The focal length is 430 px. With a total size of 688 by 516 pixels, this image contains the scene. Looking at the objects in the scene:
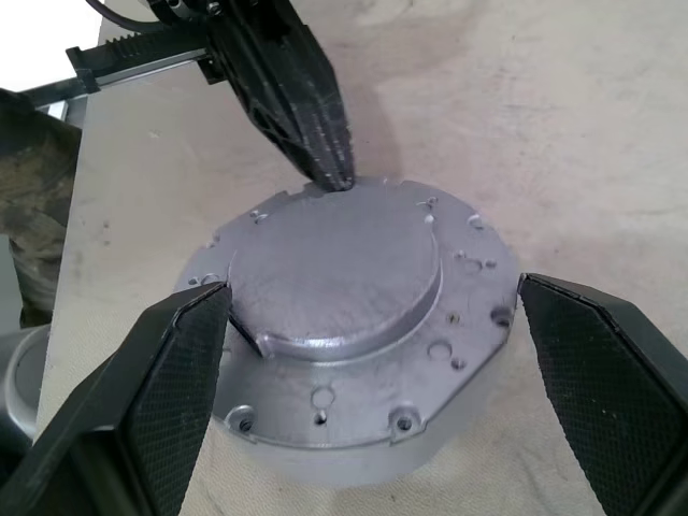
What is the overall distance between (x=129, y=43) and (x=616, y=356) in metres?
0.170

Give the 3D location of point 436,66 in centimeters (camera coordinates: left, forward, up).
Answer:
(-5.3, 22.8, 10.4)

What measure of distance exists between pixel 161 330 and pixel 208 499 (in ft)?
0.292

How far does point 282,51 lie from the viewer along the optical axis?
134 mm

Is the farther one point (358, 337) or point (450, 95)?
point (450, 95)

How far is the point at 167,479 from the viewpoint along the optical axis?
65 millimetres

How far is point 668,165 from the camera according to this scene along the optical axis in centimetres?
17.1

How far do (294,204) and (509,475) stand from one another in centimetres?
10.0

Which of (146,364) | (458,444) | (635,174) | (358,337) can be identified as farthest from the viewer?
(635,174)

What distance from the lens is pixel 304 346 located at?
9.5cm

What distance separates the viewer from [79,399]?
0.060m

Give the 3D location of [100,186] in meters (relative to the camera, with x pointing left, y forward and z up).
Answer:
(0.135, 0.237, 0.041)

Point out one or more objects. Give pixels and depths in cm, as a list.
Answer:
- lid (345, 323): 9.6 cm

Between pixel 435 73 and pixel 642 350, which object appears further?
pixel 435 73

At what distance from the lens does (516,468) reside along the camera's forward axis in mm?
121

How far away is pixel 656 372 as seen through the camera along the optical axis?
0.199 ft

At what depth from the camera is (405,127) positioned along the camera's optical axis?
21.0 centimetres

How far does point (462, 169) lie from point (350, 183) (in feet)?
0.259
